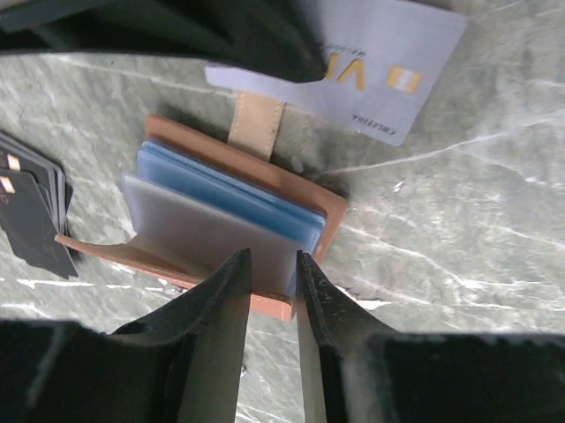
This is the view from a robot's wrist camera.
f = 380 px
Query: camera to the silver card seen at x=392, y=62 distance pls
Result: 136mm
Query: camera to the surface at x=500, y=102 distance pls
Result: 134mm
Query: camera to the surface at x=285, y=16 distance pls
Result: 110mm
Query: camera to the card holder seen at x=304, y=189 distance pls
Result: 175mm
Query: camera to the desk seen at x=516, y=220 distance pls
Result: 155mm
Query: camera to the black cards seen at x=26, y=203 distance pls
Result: 254mm
